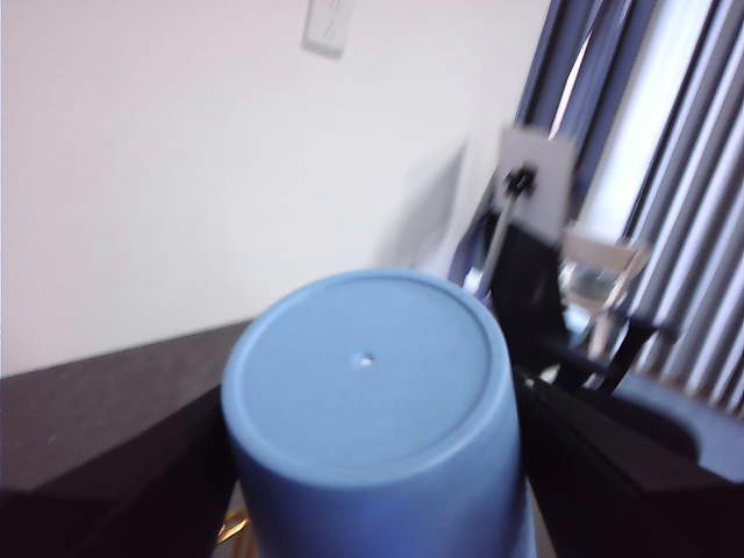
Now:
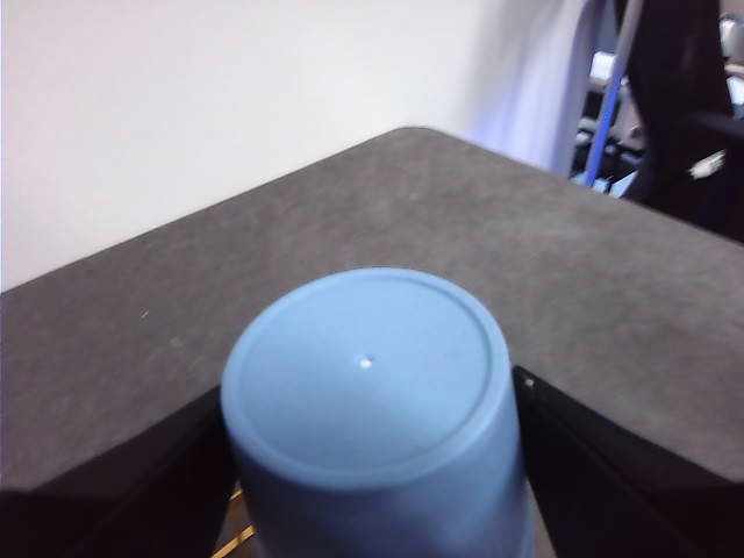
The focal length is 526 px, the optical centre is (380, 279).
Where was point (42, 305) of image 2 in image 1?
out of view
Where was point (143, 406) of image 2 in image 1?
hidden
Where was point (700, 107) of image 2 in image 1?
[544, 328]
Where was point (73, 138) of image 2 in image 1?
[31, 274]
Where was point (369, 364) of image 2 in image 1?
moved
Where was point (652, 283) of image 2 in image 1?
hidden
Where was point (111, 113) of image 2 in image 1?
[71, 259]
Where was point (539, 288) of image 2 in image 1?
hidden
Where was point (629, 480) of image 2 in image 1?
on the gripper
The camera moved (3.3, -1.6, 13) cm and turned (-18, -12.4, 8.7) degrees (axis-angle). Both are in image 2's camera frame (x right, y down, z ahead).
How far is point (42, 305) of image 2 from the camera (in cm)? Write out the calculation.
In image 1: out of view, so can't triangulate
Estimated depth ≈ 54.2 cm
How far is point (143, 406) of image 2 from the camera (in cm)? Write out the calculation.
In image 1: hidden, so can't triangulate
Estimated depth ≈ 44.4 cm
